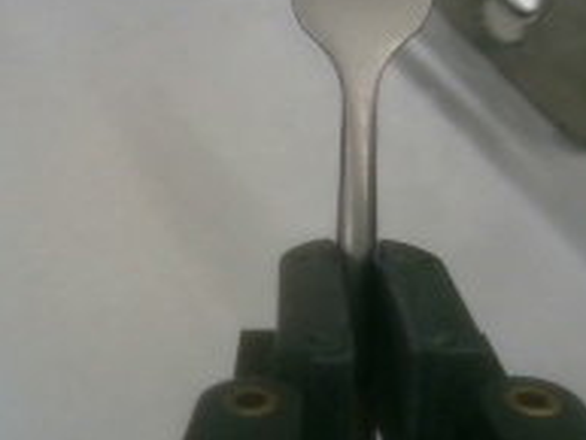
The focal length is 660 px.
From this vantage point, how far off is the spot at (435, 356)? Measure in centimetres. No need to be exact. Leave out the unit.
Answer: 7
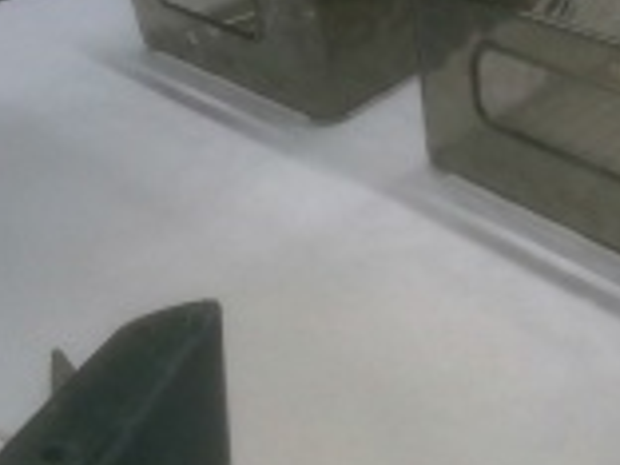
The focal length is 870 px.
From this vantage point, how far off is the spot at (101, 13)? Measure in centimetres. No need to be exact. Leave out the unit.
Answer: 52
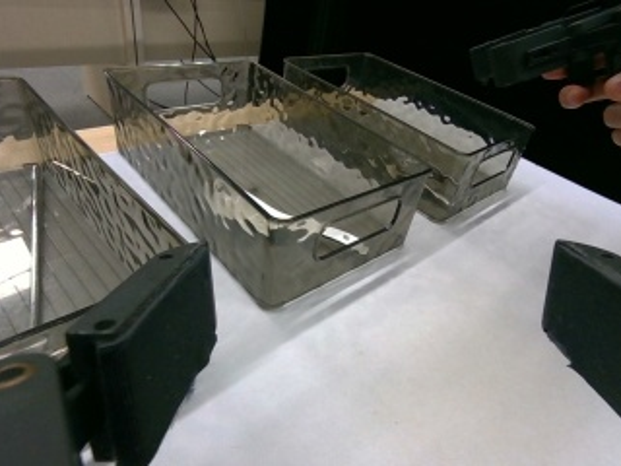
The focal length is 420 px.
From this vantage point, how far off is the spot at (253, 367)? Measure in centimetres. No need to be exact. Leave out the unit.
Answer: 25
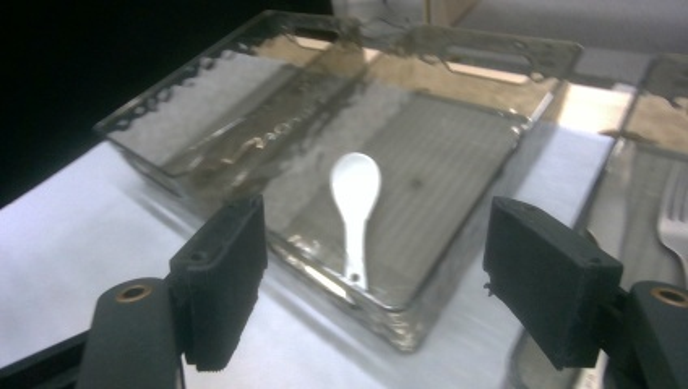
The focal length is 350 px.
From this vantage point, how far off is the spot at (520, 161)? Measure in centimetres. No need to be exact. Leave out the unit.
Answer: 24
